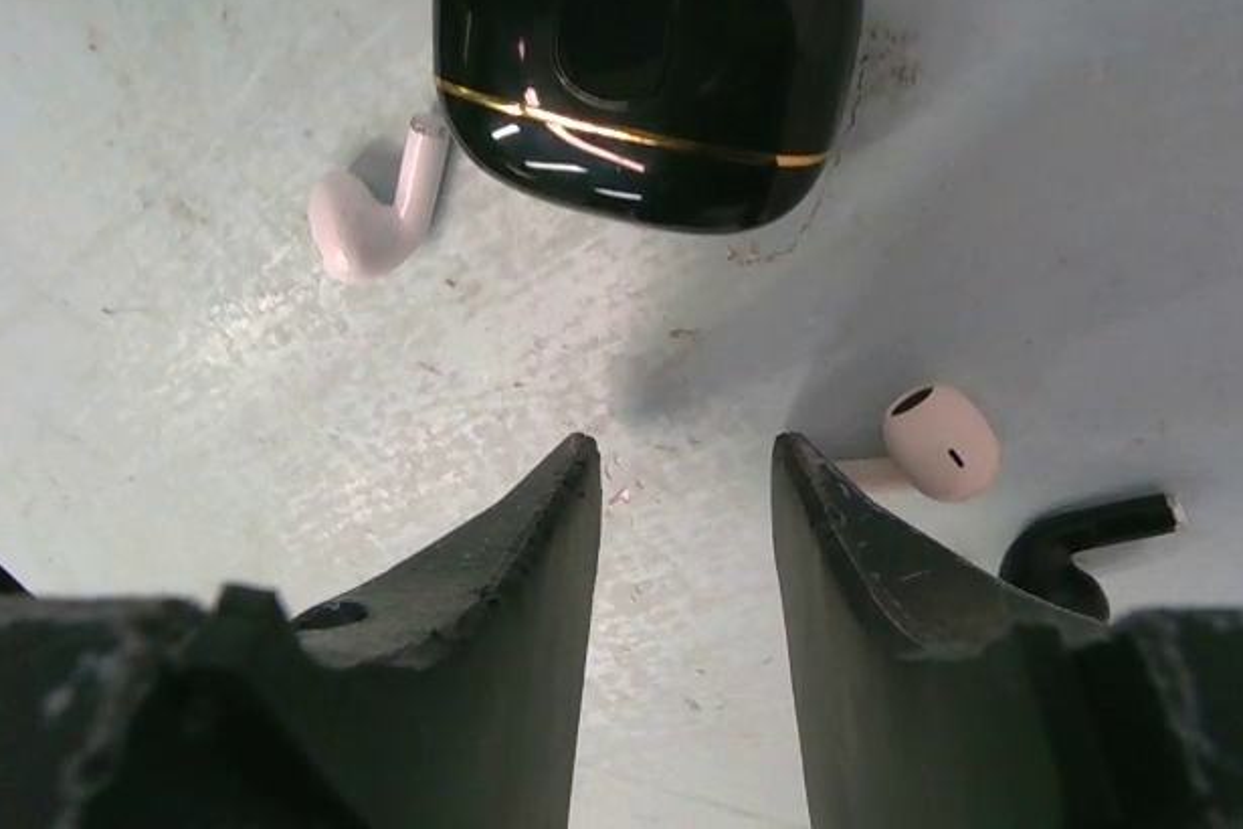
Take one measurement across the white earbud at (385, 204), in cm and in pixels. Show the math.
Physical span ≈ 2.4 cm
Edges: (317, 250), (445, 165)
Span in pixels = √((445 − 317)² + (250 − 165)²) = 154 px
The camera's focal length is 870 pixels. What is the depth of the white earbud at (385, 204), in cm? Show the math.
Depth = focal length × physical span / span in pixels = 870 × 2.4 / 154 = 13.6 cm
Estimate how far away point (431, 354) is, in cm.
16.1
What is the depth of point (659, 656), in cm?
18.6
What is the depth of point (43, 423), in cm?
20.2
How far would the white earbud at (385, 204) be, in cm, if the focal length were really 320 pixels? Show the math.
Depth = focal length × physical span / span in pixels = 320 × 2.4 / 154 = 5.0 cm
